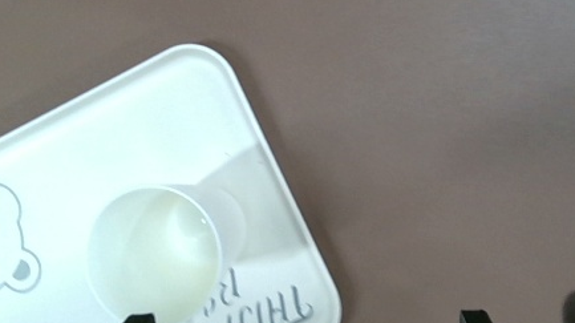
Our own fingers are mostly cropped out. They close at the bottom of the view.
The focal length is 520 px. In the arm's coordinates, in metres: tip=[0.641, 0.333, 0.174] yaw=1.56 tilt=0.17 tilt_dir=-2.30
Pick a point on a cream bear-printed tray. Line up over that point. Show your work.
Cream bear-printed tray: pixel (9, 317)
Going straight down, the gripper lands at: (357, 220)
Gap right in the picture ≈ -0.253 m
Gap up in the picture ≈ -0.072 m
Picture right, in the arm's axes = (cos(yaw), sin(yaw)) = (cos(1.56), sin(1.56)) = (0.011, 1.000)
Picture up, in the arm's axes = (-sin(yaw), cos(yaw)) = (-1.000, 0.011)
Move = gap right × picture right + gap up × picture up = -0.253 × (0.011, 1.000) + (-0.072) × (-1.000, 0.011) = (0.069, -0.254) m
Target = tip + move = (0.641, 0.333) + (0.069, -0.254) = (0.710, 0.079) m
Length of the move = √(0.069² + (-0.254)²) = 0.263 m
Lined up already (within 0.02 m)? 0.263 ≥ 0.02, so no
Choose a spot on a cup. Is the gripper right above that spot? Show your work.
Cup: pixel (162, 243)
Going straight down, the gripper lands at: (357, 220)
Gap right in the picture ≈ -0.127 m
Gap up in the picture ≈ -0.013 m
Picture right, in the arm's axes = (cos(yaw), sin(yaw)) = (cos(1.56), sin(1.56)) = (0.011, 1.000)
Picture up, in the arm's axes = (-sin(yaw), cos(yaw)) = (-1.000, 0.011)
Move = gap right × picture right + gap up × picture up = -0.127 × (0.011, 1.000) + (-0.013) × (-1.000, 0.011) = (0.012, -0.127) m
Target = tip + move = (0.641, 0.333) + (0.012, -0.127) = (0.653, 0.206) m
Length of the move = √(0.012² + (-0.127)²) = 0.128 m
Lined up (within 0.02 m)? 0.128 ≥ 0.02, so no
